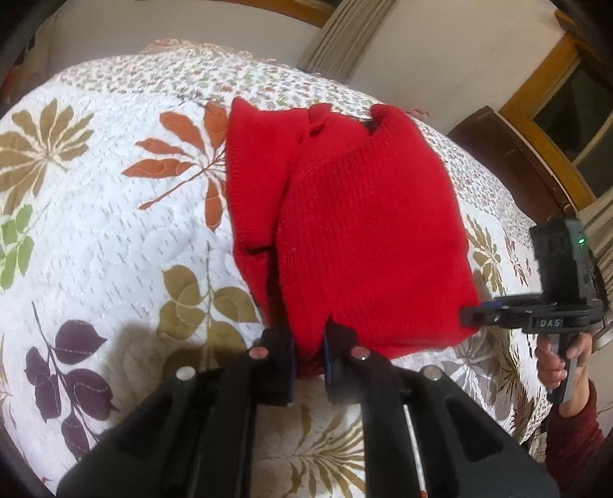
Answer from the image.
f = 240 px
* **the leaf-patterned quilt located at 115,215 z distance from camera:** 98 millimetres
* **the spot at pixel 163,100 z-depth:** 158 millimetres
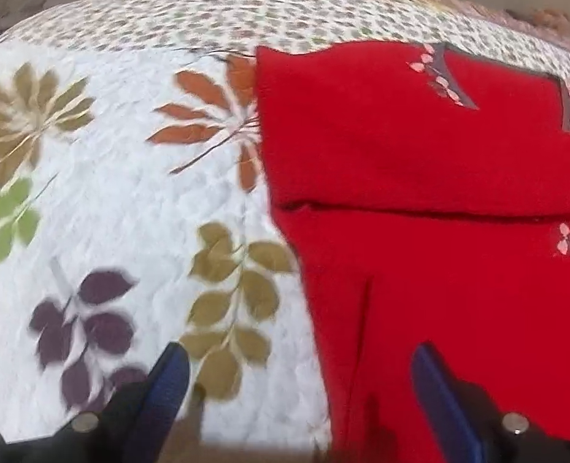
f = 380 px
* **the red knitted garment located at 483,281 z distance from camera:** 210 millimetres
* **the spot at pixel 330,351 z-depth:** 177 millimetres
